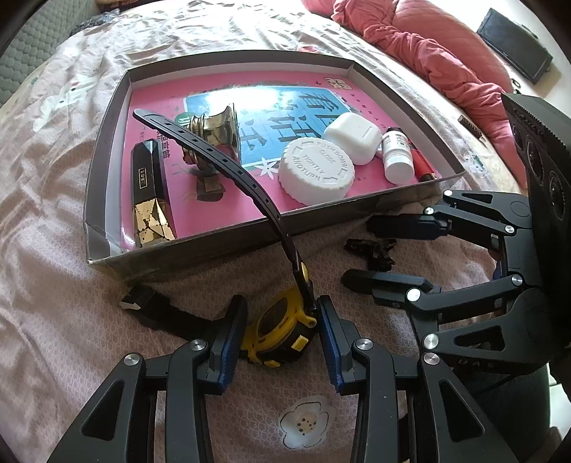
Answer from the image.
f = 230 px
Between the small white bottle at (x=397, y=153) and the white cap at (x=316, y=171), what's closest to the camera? Checking the small white bottle at (x=397, y=153) against the white cap at (x=316, y=171), the one with less depth is the white cap.
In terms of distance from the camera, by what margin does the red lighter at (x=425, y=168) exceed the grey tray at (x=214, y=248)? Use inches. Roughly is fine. The red lighter at (x=425, y=168) sits deeper in the scene than the grey tray at (x=214, y=248), by 3 inches.
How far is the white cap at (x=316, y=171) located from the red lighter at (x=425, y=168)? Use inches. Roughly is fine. The estimated distance from the red lighter at (x=425, y=168) to the white cap at (x=316, y=171) is 5 inches.
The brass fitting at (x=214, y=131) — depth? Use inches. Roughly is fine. In this image, the depth of the brass fitting at (x=214, y=131) is roughly 4 inches.
